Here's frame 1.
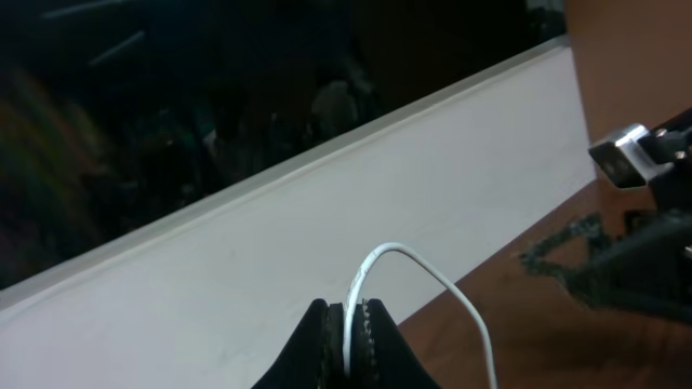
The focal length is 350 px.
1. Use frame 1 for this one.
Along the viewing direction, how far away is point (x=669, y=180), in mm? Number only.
233
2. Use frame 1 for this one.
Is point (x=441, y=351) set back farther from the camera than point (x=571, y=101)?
no
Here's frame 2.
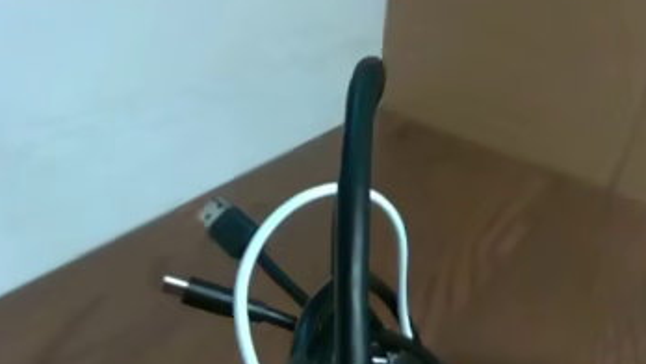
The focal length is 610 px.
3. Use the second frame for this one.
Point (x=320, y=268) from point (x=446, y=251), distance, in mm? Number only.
154
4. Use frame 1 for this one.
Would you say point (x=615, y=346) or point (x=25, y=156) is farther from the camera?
point (x=25, y=156)
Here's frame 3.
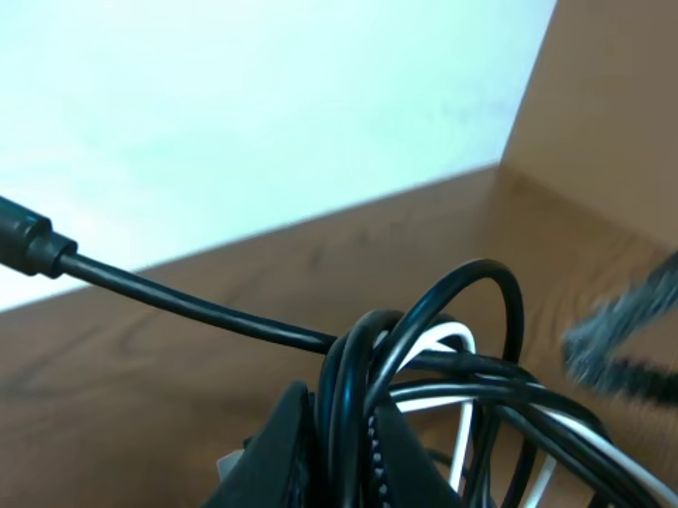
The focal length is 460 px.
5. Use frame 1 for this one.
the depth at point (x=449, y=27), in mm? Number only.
797
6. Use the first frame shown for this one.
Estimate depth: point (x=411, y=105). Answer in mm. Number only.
712
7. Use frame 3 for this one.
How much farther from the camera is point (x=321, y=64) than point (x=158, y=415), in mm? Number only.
155
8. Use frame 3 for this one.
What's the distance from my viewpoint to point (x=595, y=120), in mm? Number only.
788
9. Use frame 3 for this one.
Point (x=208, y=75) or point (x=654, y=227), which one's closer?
point (x=208, y=75)
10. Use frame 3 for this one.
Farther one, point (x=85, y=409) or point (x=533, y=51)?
point (x=533, y=51)
